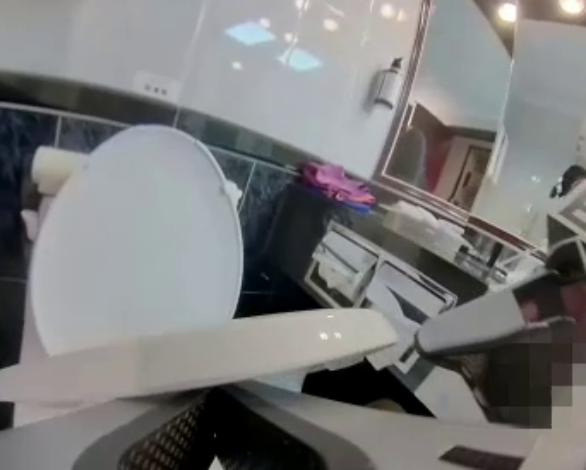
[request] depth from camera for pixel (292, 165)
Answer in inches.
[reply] 28.6
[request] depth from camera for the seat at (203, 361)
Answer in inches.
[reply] 2.7
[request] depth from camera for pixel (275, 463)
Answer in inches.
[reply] 2.6
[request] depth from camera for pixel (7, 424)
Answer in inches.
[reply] 13.0
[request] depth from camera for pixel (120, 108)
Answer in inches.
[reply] 16.3
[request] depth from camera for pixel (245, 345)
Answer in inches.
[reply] 2.9
